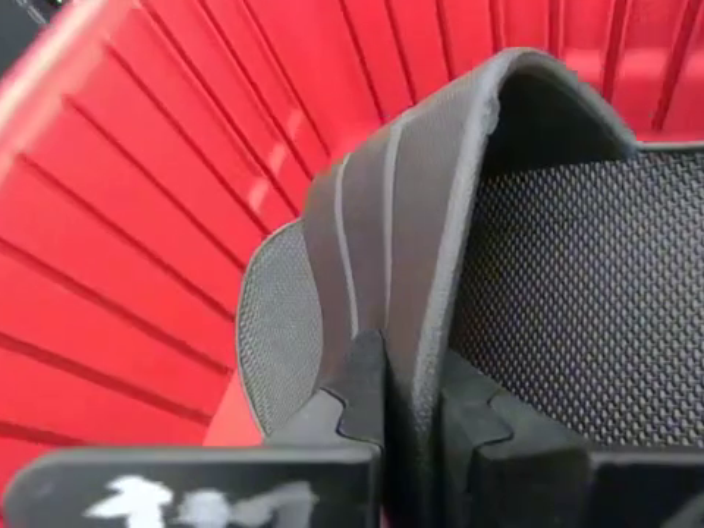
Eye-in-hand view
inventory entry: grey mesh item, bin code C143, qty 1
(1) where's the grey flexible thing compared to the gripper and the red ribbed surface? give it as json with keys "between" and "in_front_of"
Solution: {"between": "the gripper's fingers", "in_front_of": "the red ribbed surface"}
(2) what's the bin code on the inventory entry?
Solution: C143
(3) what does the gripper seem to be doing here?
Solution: it seems to be picking up or putting down a flexible grey item at a red container.
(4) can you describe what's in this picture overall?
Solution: a dark gripper is pinching a bendy grey and brownish piece of material with pale stripes and a mesh-like surface. behind it is a bright red ribbed plastic surface, which looks like the inside of a bin or basket. there are white markings on the gripper finger at the lower left.
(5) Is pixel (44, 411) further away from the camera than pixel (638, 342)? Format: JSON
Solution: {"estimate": true}
